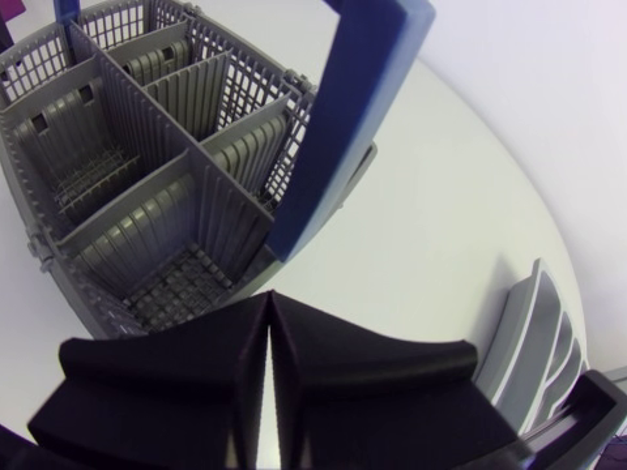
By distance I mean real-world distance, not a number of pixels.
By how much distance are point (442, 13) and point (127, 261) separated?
626 mm

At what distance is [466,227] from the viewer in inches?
13.46

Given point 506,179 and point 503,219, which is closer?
point 503,219

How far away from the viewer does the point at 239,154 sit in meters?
0.147

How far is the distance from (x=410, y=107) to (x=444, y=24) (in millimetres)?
243

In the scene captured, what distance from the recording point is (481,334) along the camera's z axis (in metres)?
0.289

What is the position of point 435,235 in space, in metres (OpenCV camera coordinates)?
(0.137, 0.002, 0.314)

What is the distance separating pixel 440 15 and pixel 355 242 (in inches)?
19.54

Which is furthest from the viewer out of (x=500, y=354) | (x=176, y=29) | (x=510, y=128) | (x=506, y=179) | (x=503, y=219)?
(x=510, y=128)

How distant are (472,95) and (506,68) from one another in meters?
0.101

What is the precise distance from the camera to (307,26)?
1.325 feet

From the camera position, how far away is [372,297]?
0.255 metres

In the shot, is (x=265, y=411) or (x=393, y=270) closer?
(x=265, y=411)

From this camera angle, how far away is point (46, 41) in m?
0.111

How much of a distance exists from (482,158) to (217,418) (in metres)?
0.519

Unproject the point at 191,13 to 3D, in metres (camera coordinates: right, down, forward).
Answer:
(-0.079, -0.154, 0.151)

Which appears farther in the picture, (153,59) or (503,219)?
(503,219)

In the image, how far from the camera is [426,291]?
0.917ft

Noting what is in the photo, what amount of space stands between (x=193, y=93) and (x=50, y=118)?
3.96 inches

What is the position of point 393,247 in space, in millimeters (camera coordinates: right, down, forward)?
(79, 13, 284)

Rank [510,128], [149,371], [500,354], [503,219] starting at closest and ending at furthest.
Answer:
1. [149,371]
2. [500,354]
3. [503,219]
4. [510,128]

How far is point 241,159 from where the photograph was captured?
15.0 cm

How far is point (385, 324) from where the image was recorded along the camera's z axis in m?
0.249
